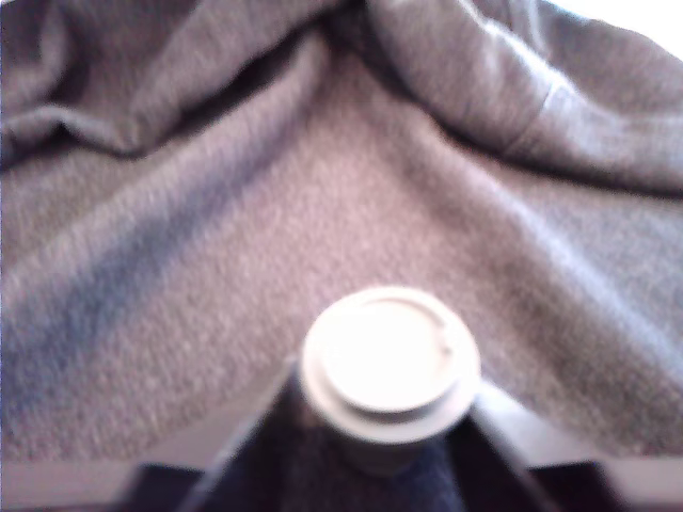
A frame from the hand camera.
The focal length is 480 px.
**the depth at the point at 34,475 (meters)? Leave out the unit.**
0.057

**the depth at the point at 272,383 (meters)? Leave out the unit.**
0.110

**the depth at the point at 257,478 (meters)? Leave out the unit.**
0.097

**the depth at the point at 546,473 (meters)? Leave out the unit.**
0.070

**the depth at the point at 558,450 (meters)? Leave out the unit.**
0.080

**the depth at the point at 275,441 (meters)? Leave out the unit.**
0.107

